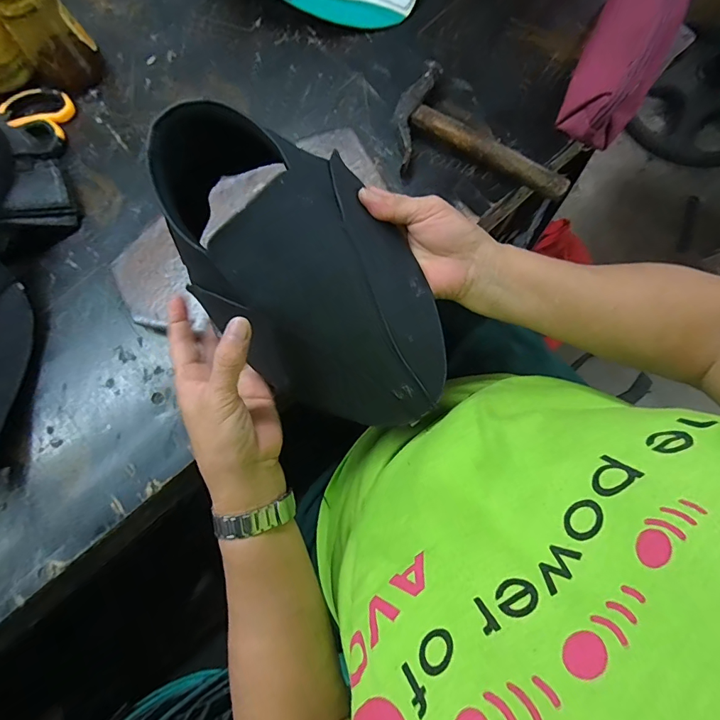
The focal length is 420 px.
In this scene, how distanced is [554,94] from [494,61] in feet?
0.245

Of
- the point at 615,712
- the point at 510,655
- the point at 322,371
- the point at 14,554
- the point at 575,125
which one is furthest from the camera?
the point at 575,125

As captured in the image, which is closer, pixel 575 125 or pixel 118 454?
pixel 118 454

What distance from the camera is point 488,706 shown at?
168 mm

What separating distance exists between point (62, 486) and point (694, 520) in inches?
17.81

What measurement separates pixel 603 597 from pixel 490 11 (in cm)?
56.9

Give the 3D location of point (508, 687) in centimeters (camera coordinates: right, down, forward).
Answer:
(6.1, 13.5, 17.2)

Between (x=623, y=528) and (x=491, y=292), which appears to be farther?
(x=491, y=292)

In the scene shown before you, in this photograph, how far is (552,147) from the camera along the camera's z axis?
438 millimetres

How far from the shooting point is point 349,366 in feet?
1.069

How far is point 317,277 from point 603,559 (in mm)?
236

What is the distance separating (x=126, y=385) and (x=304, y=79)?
369 mm

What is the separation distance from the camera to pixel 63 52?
428mm

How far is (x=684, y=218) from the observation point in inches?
46.70

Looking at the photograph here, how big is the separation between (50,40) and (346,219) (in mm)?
375

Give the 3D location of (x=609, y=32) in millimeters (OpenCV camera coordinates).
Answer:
(246, -322, 412)

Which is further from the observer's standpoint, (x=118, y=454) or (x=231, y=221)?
(x=118, y=454)

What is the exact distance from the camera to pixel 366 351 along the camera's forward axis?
32.5cm

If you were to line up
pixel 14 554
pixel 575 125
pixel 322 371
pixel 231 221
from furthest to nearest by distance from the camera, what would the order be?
pixel 575 125 > pixel 14 554 > pixel 322 371 > pixel 231 221

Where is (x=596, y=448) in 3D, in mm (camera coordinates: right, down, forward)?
(128, 48, 226)

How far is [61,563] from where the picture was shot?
35.7 cm

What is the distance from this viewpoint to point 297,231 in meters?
0.290

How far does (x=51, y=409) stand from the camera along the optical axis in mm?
382
